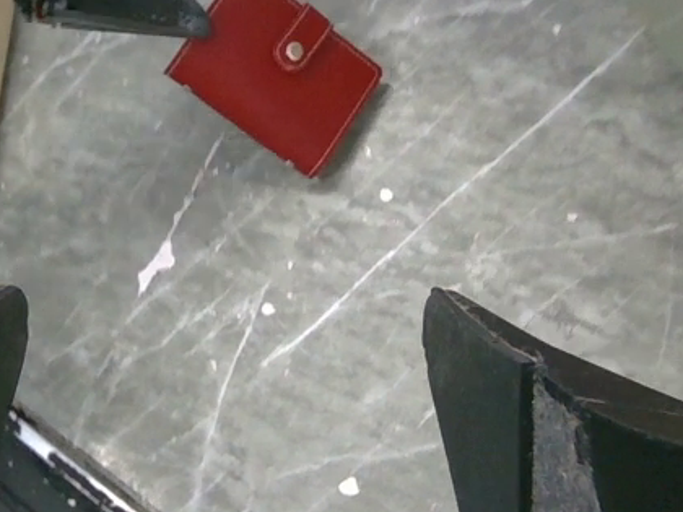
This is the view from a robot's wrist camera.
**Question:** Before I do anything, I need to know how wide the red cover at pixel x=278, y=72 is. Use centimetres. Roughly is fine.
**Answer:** 10

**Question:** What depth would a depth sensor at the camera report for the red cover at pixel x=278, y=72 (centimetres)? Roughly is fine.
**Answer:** 39

